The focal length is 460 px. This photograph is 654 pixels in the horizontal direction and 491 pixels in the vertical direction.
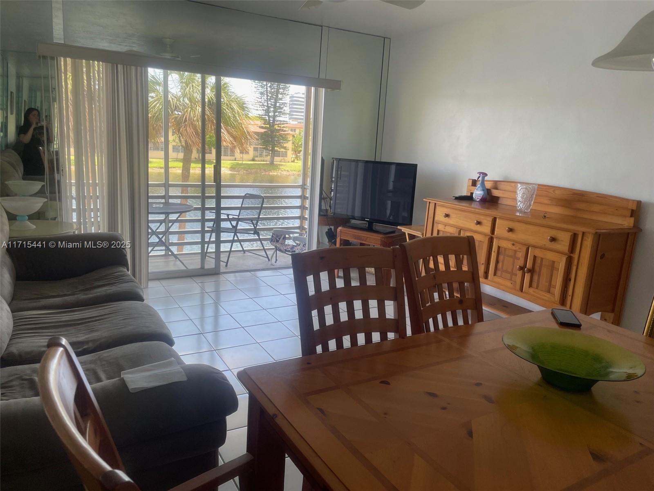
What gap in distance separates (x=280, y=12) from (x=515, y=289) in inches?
131

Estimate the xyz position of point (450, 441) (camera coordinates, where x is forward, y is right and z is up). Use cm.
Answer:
(97, 26, -41)

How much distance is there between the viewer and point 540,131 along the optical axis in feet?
12.0

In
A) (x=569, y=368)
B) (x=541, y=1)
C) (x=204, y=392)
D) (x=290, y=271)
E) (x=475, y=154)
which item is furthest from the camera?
(x=290, y=271)

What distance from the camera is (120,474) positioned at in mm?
566

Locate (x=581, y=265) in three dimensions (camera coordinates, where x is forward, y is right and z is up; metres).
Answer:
(2.85, 1.57, -0.12)

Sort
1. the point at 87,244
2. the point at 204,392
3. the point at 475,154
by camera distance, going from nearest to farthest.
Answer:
the point at 204,392 < the point at 87,244 < the point at 475,154

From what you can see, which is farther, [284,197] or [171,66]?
[284,197]

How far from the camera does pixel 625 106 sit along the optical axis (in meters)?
3.10

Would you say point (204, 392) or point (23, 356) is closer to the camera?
point (204, 392)

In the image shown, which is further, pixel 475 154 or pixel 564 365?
pixel 475 154

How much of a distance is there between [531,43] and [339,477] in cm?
386

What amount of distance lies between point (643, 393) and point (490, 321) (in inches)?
21.3

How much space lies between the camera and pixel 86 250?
2998 mm

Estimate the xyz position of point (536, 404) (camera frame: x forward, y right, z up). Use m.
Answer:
(1.14, 0.51, -0.39)

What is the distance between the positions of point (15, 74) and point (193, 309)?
85.1 inches

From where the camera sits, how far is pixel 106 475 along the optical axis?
553 millimetres

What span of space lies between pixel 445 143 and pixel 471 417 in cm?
384

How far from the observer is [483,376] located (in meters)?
1.26

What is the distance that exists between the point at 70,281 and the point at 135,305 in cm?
66

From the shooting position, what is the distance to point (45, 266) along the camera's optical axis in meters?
2.87

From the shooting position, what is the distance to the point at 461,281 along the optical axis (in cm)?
184

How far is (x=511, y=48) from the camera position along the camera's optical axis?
12.7 ft
